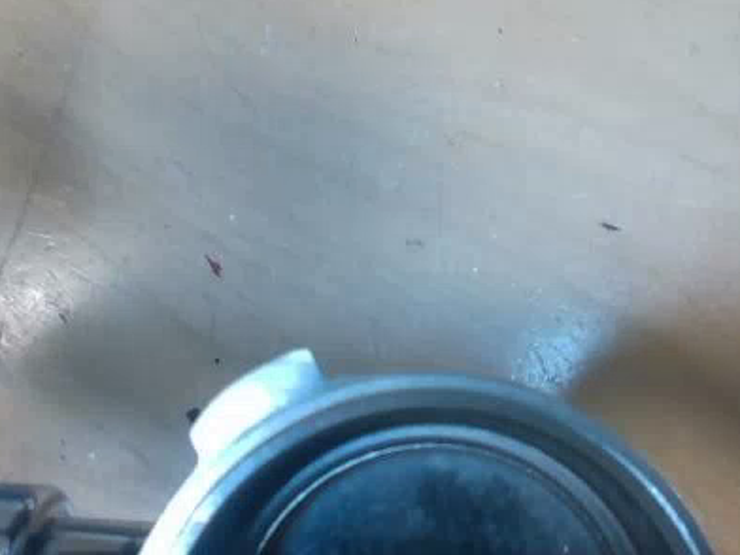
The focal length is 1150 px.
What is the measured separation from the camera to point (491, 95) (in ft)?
0.913

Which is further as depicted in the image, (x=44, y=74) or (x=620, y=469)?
(x=44, y=74)

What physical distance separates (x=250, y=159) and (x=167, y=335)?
5.0 centimetres

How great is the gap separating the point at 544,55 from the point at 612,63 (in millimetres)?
16

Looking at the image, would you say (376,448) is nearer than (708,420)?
Yes

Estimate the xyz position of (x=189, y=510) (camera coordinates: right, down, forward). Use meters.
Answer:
(-0.016, 0.021, 0.105)

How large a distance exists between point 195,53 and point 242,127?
23 mm

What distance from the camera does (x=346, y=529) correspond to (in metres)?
0.117

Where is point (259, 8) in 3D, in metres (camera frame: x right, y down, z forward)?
(-0.028, -0.067, 0.298)

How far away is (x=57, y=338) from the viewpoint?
1.022ft

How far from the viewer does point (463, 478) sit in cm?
11.8

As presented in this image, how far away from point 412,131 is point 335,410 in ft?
0.589

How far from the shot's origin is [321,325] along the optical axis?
289 millimetres

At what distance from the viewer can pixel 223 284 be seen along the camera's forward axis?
0.297m

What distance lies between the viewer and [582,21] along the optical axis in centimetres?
27.2

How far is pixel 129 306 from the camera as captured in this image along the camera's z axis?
30.5 centimetres

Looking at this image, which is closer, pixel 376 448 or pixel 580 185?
pixel 376 448

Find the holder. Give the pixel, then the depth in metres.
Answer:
(435, 499), 0.117 metres
